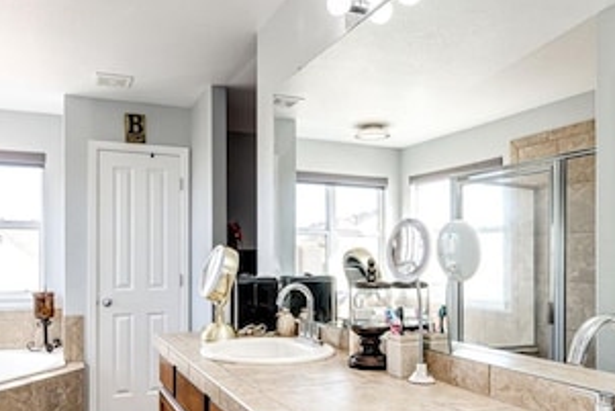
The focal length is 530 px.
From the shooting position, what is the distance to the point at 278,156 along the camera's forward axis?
2512mm

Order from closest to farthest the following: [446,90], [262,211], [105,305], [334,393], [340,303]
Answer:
[334,393], [446,90], [340,303], [262,211], [105,305]

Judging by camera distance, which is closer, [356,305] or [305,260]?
[356,305]

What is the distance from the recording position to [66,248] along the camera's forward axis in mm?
3794

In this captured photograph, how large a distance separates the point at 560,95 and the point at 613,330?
20.4 inches

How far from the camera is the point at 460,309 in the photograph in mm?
1525

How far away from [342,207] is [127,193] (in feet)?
8.25

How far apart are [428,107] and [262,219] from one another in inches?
51.5

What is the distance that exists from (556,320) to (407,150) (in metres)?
0.66

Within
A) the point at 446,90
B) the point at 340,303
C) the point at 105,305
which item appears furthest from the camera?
the point at 105,305

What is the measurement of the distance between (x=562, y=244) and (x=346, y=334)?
0.98 meters

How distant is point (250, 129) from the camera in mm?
4677

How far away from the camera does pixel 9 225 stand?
4.19 meters

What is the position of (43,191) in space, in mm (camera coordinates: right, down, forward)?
(-2234, -107, 4334)

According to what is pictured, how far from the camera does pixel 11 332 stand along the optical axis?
3.95 metres

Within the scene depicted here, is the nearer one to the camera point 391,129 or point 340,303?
point 391,129

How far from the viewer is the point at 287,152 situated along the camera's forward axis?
7.94ft

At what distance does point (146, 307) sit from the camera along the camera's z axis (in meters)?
3.97

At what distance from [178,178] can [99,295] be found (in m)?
1.09

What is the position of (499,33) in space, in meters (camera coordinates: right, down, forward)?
(0.48, -0.43, 1.46)

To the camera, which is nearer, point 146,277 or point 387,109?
point 387,109

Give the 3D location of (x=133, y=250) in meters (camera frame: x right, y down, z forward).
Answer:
(-1.35, 0.36, 3.98)

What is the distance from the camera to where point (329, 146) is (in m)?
2.08
